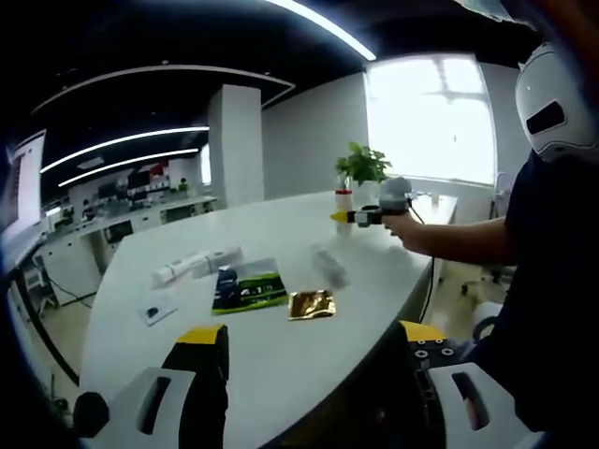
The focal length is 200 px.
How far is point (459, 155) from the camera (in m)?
1.690
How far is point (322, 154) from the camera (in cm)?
296.2
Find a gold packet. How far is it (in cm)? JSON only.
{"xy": [306, 304], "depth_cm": 26.9}
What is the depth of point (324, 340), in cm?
20.5
